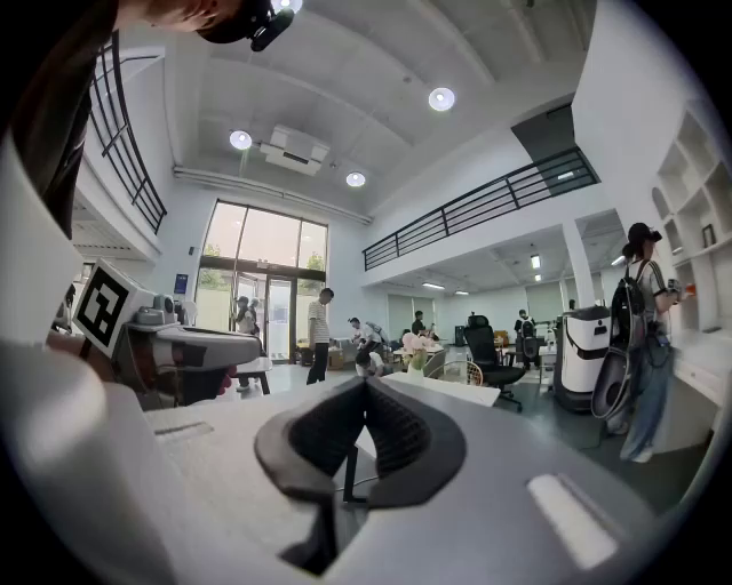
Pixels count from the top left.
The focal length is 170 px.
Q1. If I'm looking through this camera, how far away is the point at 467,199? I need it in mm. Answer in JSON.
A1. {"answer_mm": 3161}

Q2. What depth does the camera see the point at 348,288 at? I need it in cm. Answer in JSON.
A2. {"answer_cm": 550.6}

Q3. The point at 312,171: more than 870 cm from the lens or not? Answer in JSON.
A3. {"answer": false}

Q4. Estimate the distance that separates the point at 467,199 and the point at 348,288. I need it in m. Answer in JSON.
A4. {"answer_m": 4.092}

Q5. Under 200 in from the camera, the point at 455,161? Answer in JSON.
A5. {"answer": true}

